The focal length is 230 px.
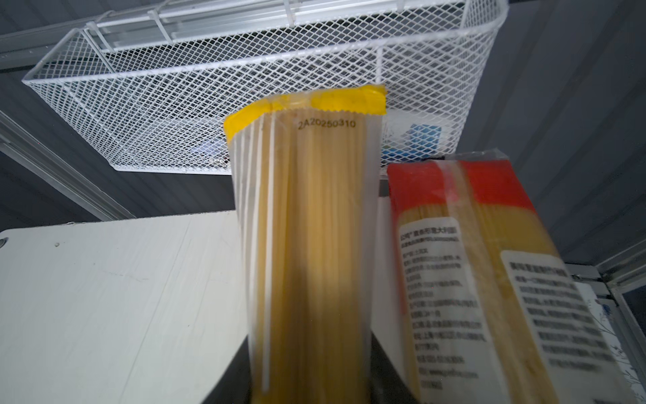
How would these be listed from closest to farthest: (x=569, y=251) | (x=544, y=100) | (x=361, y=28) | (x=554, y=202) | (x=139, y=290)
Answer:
(x=139, y=290), (x=361, y=28), (x=544, y=100), (x=554, y=202), (x=569, y=251)

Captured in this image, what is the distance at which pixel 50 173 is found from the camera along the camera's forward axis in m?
0.545

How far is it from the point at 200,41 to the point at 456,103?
257 millimetres

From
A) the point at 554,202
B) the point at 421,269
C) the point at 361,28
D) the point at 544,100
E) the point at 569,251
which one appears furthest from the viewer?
the point at 569,251

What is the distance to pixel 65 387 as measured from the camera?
14.5 cm

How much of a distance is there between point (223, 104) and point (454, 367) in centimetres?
20.4

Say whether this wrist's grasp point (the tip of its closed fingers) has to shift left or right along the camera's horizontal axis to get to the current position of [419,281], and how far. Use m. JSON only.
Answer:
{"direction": "right", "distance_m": 0.059}

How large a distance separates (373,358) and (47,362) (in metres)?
0.229

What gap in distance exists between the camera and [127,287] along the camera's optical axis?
181 millimetres

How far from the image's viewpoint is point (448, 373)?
96 millimetres

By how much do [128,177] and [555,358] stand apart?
0.717 meters

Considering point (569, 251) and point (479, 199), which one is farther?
point (569, 251)

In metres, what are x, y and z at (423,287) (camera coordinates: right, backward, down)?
(0.059, -0.119, 0.044)

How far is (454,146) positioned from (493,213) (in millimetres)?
63

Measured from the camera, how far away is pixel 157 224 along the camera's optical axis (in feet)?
0.703

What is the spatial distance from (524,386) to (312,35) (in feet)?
0.866

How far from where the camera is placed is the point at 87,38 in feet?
0.851

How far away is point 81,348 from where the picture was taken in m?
0.158

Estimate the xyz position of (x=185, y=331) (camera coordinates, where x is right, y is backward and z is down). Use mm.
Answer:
(-85, -153, 85)

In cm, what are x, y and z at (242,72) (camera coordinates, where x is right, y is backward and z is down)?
(-4.6, -15.2, -7.8)

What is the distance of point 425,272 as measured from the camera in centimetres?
12.2

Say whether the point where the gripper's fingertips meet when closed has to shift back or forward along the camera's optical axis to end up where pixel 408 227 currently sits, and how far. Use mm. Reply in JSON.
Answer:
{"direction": "forward", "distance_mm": 48}

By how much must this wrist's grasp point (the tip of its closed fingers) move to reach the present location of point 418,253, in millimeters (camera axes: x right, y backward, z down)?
(62, -36, -20)

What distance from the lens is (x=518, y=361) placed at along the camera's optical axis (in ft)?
0.301

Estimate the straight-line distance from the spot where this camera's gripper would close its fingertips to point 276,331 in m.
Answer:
0.040

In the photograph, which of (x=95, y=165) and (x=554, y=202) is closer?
(x=554, y=202)
